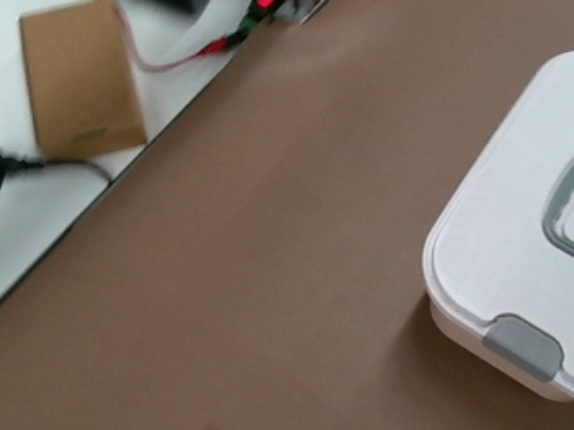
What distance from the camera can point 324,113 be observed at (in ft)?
2.646

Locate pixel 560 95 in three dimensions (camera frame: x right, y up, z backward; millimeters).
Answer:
(266, 116, -613)

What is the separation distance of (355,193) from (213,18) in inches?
12.30

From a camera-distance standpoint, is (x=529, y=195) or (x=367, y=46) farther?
(x=367, y=46)

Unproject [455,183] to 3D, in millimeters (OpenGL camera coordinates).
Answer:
(201, 37, -753)

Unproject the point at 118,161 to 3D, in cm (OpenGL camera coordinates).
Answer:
(-20.1, 6.3, -78.2)

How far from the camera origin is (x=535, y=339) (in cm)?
51.3

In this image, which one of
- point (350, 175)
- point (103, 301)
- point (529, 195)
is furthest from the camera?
point (350, 175)

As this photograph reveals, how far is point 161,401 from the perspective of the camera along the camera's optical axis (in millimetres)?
661

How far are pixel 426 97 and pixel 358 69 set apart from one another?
94mm

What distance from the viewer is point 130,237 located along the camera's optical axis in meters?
0.746

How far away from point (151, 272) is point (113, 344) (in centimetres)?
9.0

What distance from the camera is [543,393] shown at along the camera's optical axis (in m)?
0.607

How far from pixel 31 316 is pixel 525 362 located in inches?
20.59

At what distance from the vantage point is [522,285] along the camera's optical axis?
1.756ft

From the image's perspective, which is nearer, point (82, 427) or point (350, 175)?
point (82, 427)

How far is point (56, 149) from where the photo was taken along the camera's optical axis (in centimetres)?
75.7

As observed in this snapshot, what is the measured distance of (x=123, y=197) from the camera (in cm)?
77.0

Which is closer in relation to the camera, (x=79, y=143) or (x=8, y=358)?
(x=8, y=358)

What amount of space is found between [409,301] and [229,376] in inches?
8.38

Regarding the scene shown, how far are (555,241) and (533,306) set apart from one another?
67 millimetres

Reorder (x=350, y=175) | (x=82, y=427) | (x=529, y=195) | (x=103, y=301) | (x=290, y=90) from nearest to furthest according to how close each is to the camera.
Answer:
(x=529, y=195) < (x=82, y=427) < (x=103, y=301) < (x=350, y=175) < (x=290, y=90)

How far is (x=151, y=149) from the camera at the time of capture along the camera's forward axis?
0.797 m
